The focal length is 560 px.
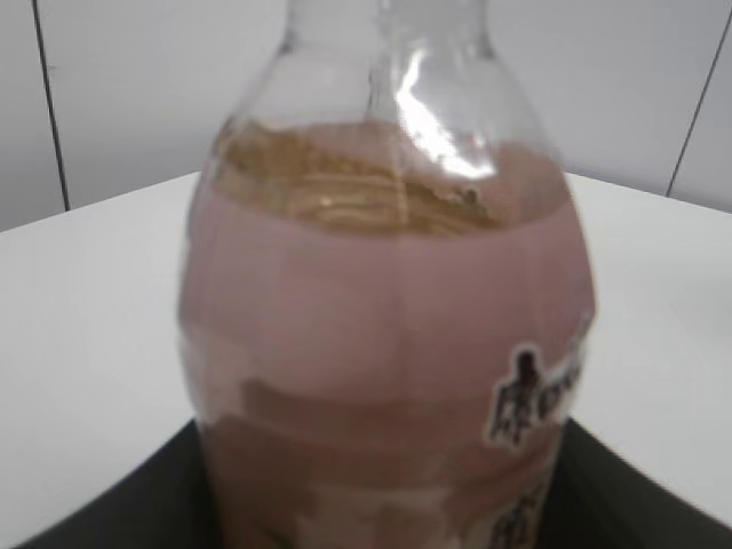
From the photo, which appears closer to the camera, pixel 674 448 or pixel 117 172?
pixel 674 448

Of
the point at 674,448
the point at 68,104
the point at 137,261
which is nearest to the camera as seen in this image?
the point at 674,448

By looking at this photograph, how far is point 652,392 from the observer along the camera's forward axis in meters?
0.259

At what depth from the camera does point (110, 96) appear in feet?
1.470

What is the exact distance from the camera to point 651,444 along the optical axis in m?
0.230

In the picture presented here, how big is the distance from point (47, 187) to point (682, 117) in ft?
1.684

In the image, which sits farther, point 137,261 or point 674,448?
point 137,261

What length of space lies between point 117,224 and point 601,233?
328 millimetres

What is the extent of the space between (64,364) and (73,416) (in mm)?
33

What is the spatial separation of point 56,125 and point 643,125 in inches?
18.82

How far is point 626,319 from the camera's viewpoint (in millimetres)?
310

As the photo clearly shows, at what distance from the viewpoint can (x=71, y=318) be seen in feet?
0.865

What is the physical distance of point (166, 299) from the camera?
0.285 meters

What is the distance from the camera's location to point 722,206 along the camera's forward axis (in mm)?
490

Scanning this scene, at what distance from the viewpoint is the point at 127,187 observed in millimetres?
480

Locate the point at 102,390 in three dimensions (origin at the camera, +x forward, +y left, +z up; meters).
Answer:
(0.225, 0.105, -0.053)

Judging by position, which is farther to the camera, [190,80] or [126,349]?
[190,80]

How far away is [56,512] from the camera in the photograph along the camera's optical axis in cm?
17.7

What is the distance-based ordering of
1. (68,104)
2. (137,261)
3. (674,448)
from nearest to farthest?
1. (674,448)
2. (137,261)
3. (68,104)

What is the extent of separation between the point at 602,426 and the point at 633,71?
0.358 meters

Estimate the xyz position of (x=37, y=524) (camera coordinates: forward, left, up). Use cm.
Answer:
(17.3, 10.1, -8.2)

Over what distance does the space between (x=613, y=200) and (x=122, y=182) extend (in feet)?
1.345

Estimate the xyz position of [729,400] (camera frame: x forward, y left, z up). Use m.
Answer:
(0.259, -0.166, -0.066)
